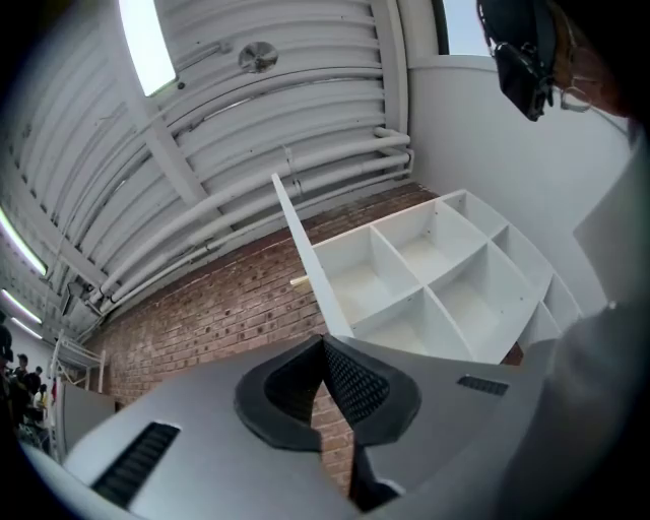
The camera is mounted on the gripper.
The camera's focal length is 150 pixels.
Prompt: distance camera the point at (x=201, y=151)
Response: 87.5 cm.

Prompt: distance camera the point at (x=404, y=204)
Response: 115.1 cm.

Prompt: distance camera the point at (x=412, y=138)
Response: 109.7 cm.

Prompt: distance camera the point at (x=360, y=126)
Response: 112.4 cm.

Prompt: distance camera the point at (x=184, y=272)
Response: 114.9 cm.

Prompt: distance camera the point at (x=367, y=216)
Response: 112.9 cm.

